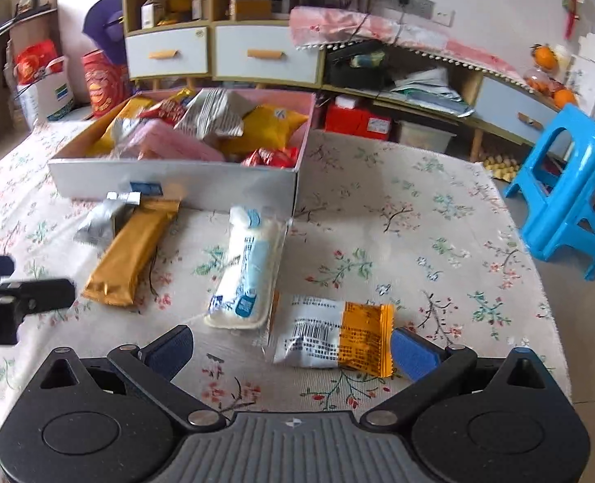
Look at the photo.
The surface at (388, 152) appears at a camera distance of 347 millimeters.
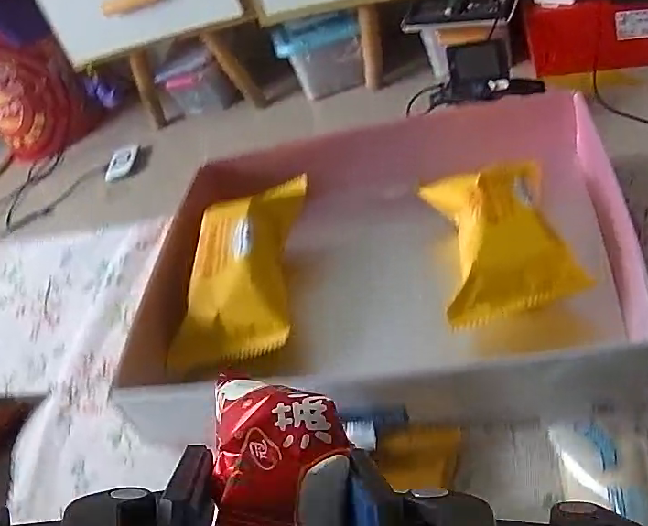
The surface at (498, 0) appears at a camera distance of 1009 millimeters.
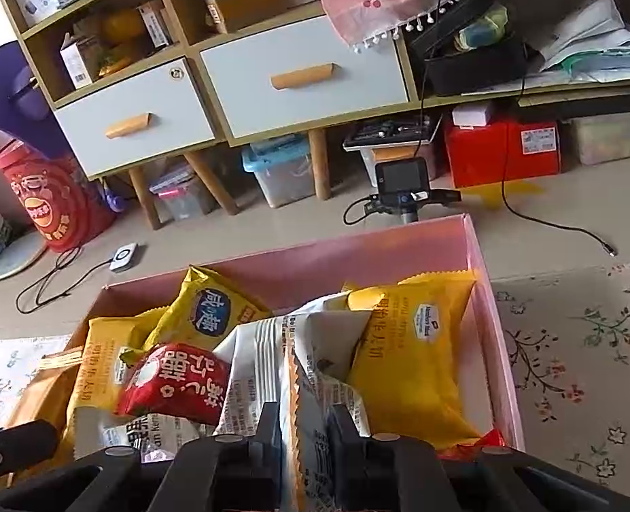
The surface at (5, 139) appears at a camera distance of 1403 millimeters.
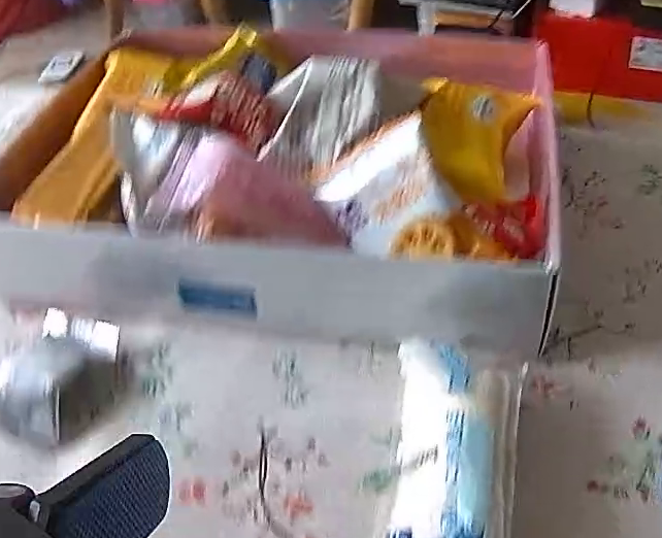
The surface at (600, 155) appears at a camera distance of 391 millimeters.
